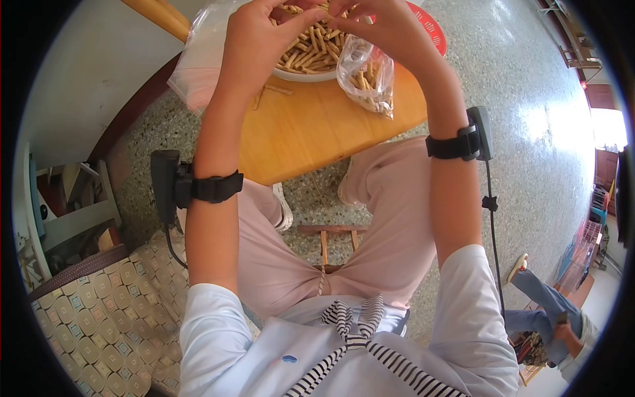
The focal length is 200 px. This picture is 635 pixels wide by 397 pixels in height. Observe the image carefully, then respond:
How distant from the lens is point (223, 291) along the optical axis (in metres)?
0.20

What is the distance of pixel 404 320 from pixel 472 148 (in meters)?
0.40

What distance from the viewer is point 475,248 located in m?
0.19

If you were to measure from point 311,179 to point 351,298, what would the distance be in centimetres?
49.4

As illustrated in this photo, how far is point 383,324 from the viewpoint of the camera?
0.34m

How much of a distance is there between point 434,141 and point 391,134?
140mm

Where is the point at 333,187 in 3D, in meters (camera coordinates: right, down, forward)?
(0.041, -0.037, 0.771)

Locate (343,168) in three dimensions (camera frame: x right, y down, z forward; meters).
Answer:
(0.079, -0.109, 0.755)

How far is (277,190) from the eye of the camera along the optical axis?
0.69 m

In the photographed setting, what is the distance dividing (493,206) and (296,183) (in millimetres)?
649

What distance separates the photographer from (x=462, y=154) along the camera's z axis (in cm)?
17.7

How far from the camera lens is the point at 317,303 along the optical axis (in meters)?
0.35

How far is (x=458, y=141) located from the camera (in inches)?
6.84

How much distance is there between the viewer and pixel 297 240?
2.668ft

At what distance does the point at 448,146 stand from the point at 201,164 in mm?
251

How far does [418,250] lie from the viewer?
29.1 centimetres

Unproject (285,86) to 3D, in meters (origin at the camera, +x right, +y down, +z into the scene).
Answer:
(-0.063, -0.185, 0.301)

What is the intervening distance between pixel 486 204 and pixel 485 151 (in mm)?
78
